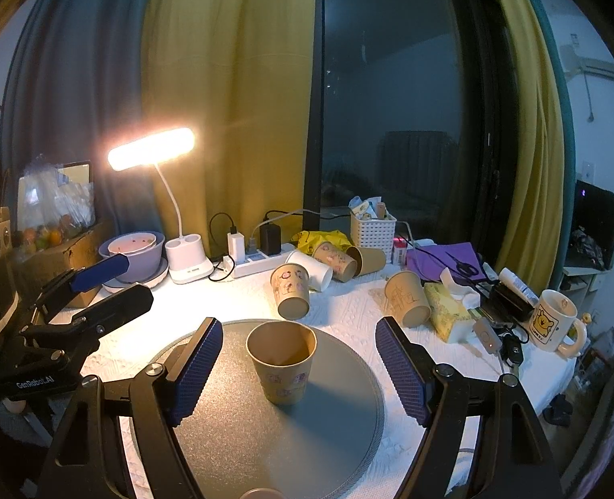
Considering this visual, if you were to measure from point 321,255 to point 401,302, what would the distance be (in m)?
0.209

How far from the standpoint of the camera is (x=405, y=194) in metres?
0.892

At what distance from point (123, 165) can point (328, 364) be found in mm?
459

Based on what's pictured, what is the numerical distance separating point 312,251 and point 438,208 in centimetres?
76.3

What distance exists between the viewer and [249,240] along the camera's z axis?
590mm

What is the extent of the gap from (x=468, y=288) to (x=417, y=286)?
3.76 inches

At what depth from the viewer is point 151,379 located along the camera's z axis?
6.3cm

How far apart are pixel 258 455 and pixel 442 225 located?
1194mm

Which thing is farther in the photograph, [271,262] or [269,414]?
[271,262]

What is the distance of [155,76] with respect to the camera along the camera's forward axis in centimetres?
34.5

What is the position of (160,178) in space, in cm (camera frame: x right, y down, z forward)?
(-32.0, -15.7, 46.0)

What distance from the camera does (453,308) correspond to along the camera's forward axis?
354 millimetres

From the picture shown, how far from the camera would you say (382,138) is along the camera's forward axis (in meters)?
0.754

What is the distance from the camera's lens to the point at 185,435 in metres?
0.190

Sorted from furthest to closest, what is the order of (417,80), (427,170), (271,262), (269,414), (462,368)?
(427,170) > (417,80) > (271,262) > (462,368) > (269,414)

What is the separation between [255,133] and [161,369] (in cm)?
51.6

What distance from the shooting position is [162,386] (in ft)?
0.214

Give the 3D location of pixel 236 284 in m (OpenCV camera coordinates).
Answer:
(-0.150, 0.074, 0.510)

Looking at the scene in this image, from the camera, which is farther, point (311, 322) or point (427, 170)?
point (427, 170)

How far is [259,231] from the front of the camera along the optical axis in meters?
0.588

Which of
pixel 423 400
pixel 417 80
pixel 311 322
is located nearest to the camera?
pixel 423 400

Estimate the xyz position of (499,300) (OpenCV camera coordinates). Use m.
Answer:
(0.418, 0.107, 0.407)

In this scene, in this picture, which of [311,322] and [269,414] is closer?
[269,414]
